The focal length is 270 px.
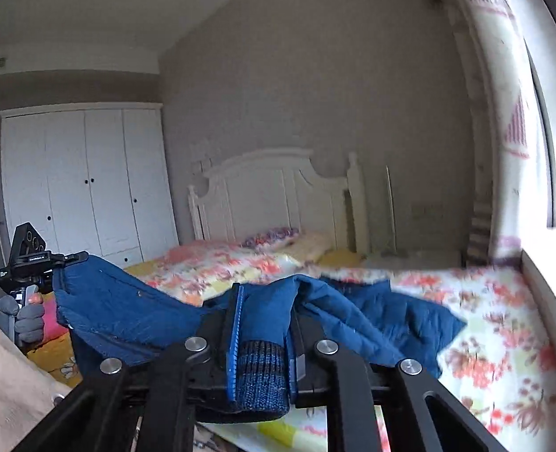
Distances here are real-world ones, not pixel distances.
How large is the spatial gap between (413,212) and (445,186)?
0.228m

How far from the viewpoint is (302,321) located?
0.344 ft

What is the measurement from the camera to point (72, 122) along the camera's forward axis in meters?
1.901

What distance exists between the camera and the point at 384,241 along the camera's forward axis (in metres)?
1.456

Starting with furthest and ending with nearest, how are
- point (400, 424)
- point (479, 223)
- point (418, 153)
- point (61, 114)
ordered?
point (61, 114) > point (418, 153) > point (479, 223) > point (400, 424)

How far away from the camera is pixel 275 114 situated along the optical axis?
1.733 metres

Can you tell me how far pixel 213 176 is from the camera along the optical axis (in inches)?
84.53

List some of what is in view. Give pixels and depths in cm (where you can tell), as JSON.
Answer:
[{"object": "flowery bed", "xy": [492, 357]}, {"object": "white headboard", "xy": [279, 193], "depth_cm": 180.0}, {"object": "white wardrobe", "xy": [89, 180], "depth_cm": 205.5}, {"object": "curtain", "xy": [509, 109]}]

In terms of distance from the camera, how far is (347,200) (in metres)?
1.526

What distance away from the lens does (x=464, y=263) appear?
3.277 ft

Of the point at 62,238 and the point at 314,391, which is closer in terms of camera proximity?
the point at 314,391

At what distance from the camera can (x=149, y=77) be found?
2.521 m

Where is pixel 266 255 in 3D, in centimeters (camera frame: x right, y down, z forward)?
(-4.3, 11.1, 101.5)

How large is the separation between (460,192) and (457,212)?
0.104 metres

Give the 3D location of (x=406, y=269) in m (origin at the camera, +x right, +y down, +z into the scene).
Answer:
(0.567, 0.190, 1.098)

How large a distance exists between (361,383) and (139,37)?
3272 millimetres

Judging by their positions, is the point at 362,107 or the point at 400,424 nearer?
the point at 400,424

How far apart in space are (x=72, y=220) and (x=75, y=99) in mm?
1252
